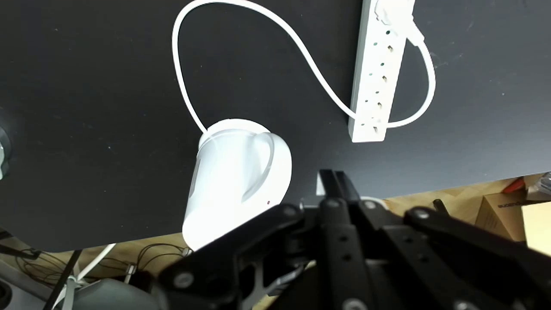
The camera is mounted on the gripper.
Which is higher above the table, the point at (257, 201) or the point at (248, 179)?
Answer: The point at (257, 201) is higher.
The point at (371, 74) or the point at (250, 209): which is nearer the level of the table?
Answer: The point at (371, 74) is lower.
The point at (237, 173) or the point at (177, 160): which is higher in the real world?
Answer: The point at (237, 173) is higher.
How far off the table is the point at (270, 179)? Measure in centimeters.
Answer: Its height is 16.0 cm.
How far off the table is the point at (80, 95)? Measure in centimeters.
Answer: It's 0.0 cm up.
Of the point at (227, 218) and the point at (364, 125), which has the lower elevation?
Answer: It's the point at (364, 125).
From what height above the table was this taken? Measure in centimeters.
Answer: The camera is at 41.5 cm.
